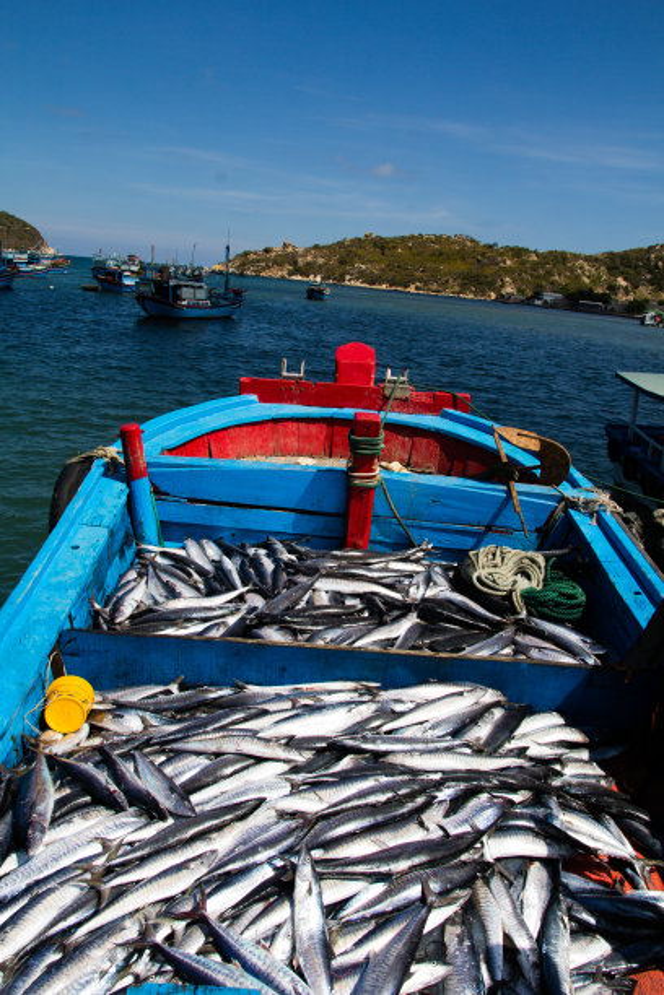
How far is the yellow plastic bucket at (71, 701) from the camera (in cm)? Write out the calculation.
Opposite edges: (68, 675), (68, 734)
Real span ≈ 34.9 cm
Apparent span = 734 - 675 = 59 px
Focal length ≈ 590 px
Distance from the camera = focal length * real span / apparent span = 590 * 34.9 / 59 = 349.0 cm
